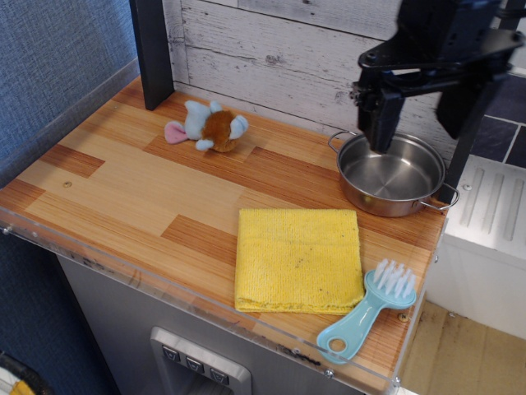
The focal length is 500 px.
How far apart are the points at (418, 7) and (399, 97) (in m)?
0.05
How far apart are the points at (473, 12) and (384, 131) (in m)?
0.08
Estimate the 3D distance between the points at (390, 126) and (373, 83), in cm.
2.8
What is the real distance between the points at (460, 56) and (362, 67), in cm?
5.4
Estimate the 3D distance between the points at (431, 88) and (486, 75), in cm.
3.4
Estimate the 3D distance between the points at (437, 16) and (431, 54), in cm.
2.0
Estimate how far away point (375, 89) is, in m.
0.28
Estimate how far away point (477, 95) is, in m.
0.30
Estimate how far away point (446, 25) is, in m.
0.25
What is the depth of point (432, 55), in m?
0.27
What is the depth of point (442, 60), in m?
0.27
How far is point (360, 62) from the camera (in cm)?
26.5
